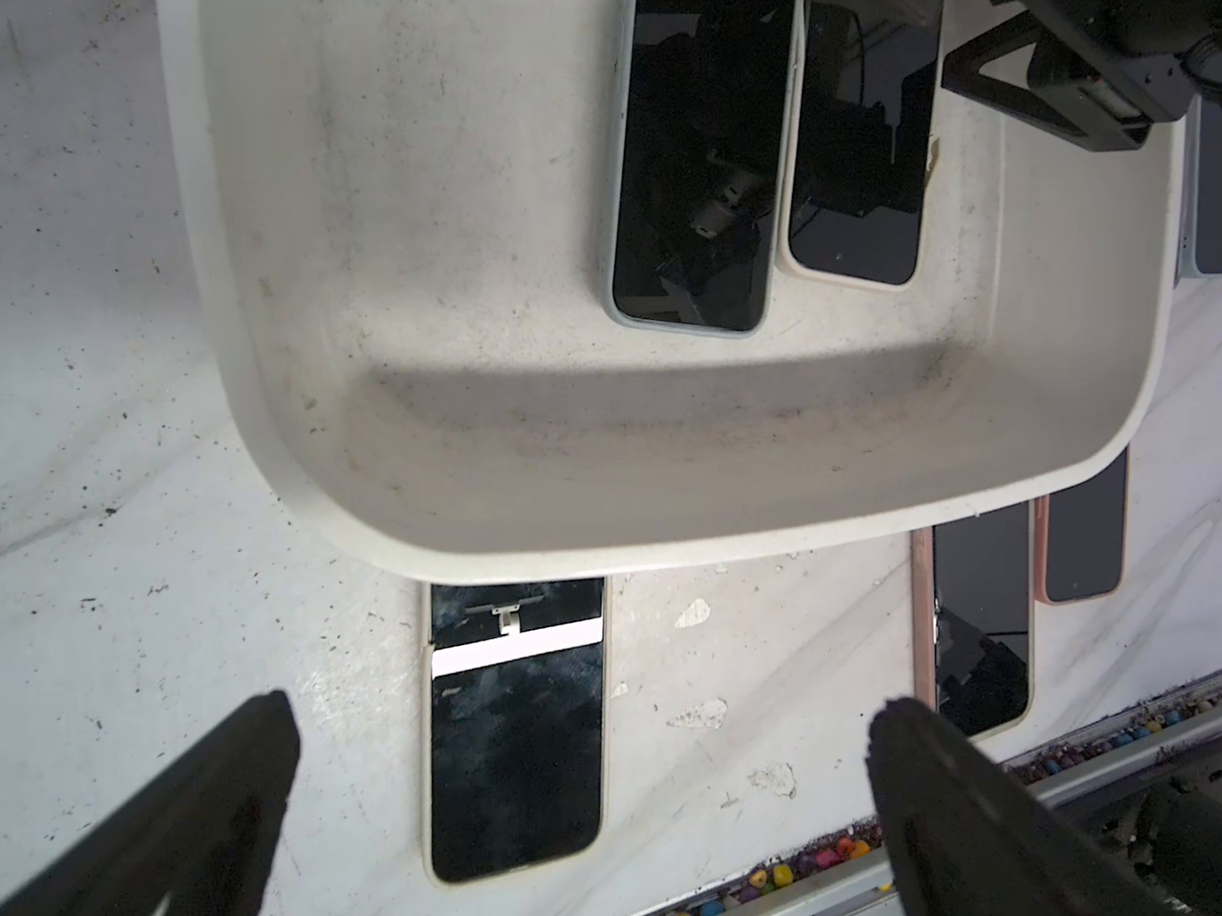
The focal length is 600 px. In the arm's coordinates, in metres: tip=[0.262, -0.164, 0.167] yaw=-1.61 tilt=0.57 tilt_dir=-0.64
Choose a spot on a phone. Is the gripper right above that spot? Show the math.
Phone: at (512, 638)
Spot straight below the gripper: (503, 590)
Error right in the image ≈ 0.019 m
Error up in the image ≈ -0.041 m
Image right, in the arm's axes = (cos(yaw), sin(yaw)) = (cos(-1.61), sin(-1.61)) = (-0.039, -0.999)
Image up, in the arm's axes = (-sin(yaw), cos(yaw)) = (0.999, -0.039)
Move = error right × image right + error up × image up = 0.019 × (-0.039, -0.999) + (-0.041) × (0.999, -0.039) = (-0.042, -0.017) m
Goal = tip + move = (0.262, -0.164) + (-0.042, -0.017) = (0.220, -0.181) m
Length of the move = √((-0.042)² + (-0.017)²) = 0.045 m
Lined up (within 0.02 m)? 0.045 ≥ 0.02, so no
